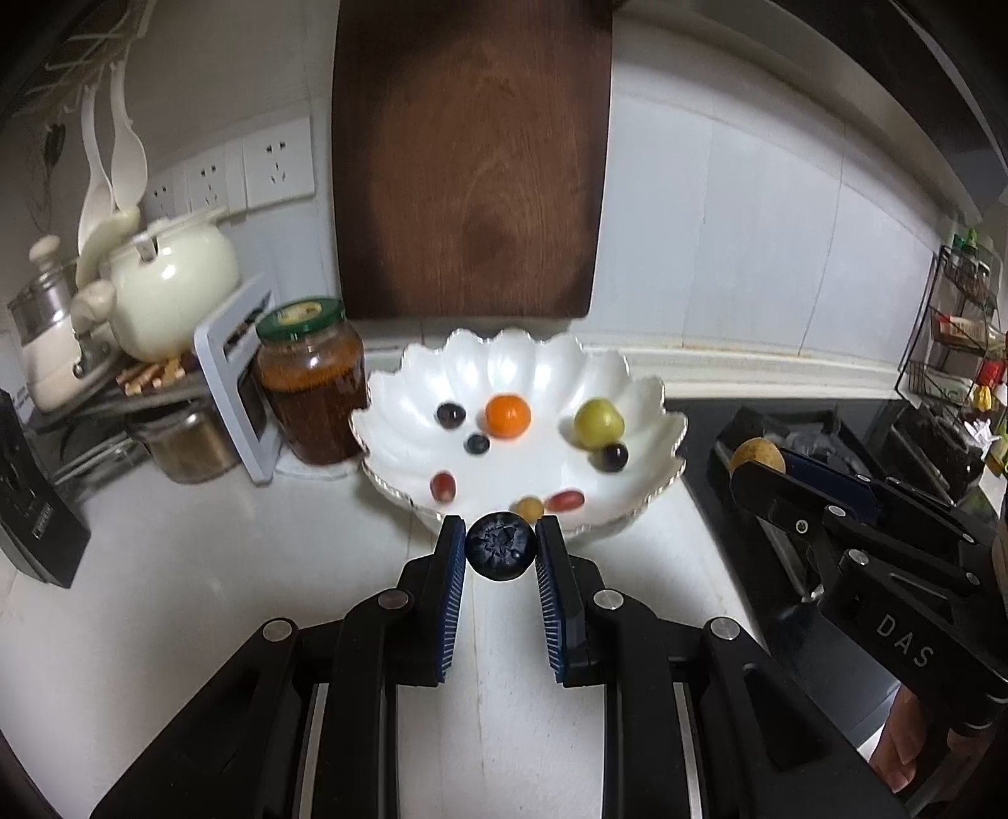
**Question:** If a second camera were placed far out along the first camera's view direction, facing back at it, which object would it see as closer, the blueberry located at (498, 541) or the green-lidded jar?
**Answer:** the green-lidded jar

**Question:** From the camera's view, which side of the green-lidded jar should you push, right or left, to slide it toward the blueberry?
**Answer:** left

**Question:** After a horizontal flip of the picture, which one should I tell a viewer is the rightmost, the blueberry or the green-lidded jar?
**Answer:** the green-lidded jar

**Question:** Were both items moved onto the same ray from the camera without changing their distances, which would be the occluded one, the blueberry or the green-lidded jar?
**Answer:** the green-lidded jar

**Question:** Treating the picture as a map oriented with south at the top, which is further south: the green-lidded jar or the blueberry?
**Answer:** the green-lidded jar

